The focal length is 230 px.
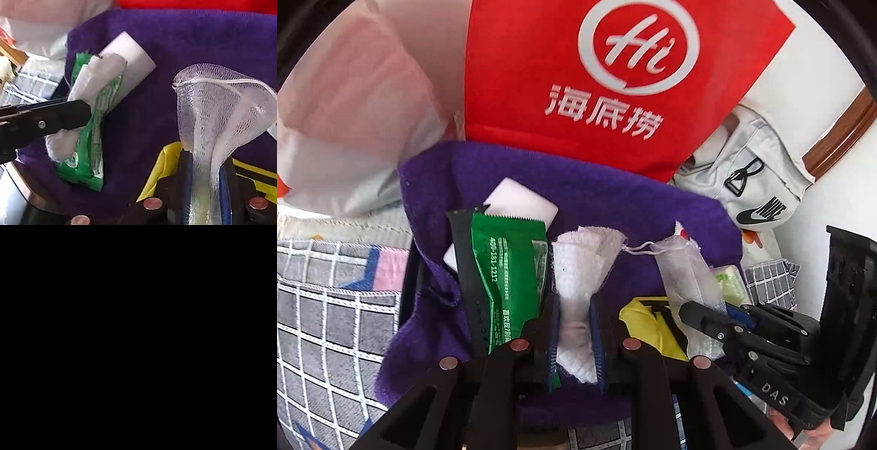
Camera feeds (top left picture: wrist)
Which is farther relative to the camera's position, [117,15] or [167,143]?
[117,15]

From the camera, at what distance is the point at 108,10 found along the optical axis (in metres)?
0.287

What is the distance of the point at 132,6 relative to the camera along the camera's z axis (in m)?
0.265

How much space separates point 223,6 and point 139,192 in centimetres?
17.8

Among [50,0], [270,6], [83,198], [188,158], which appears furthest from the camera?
[50,0]

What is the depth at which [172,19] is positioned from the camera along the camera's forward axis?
220 mm

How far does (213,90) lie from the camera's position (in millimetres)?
121

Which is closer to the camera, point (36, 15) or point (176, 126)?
point (176, 126)

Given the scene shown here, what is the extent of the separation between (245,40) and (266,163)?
0.106 metres

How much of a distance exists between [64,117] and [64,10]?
19.0 cm

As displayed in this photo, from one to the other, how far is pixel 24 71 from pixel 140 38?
0.968 feet

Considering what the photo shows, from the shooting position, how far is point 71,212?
0.179m

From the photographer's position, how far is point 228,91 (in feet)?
0.391

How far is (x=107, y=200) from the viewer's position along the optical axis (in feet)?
0.647

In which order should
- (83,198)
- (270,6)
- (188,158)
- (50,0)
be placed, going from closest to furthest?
(188,158) < (270,6) < (83,198) < (50,0)

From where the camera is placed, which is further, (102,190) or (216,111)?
(102,190)

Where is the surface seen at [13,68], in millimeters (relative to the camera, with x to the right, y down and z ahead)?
(-665, -205, 1076)

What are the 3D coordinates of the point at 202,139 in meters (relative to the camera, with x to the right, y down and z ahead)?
(0.032, 0.014, 0.115)

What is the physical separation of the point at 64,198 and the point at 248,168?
152 mm

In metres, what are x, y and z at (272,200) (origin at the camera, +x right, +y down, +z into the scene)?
(0.076, 0.054, 0.116)

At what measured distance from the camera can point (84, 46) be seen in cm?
27.7

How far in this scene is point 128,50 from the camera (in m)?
0.225

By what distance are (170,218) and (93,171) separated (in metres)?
0.147
